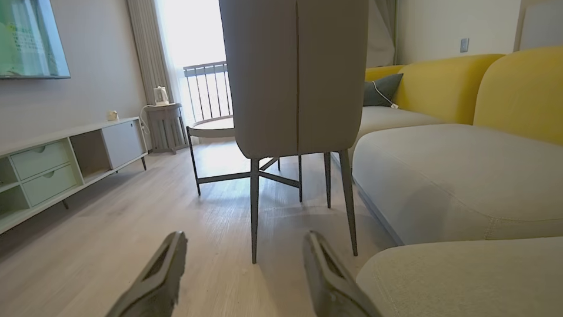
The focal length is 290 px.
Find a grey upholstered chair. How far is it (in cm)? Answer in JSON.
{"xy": [293, 69], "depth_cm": 83.0}
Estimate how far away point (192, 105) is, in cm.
404.6
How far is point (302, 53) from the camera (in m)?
0.804
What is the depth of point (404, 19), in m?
3.030
